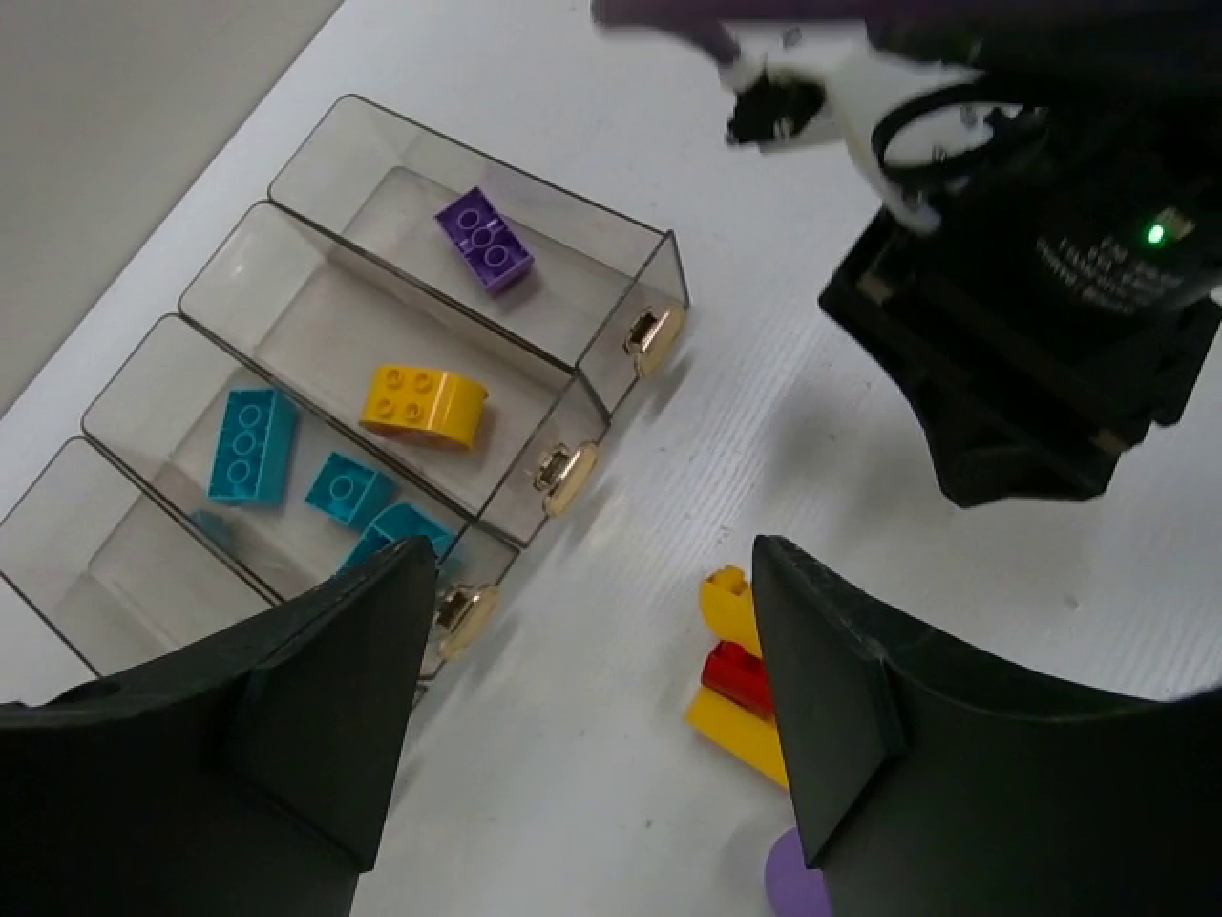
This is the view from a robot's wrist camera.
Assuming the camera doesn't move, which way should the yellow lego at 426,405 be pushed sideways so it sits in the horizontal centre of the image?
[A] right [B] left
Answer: A
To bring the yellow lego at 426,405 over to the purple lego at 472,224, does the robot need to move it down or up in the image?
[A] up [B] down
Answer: A
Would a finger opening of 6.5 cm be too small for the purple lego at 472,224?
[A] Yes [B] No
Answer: B
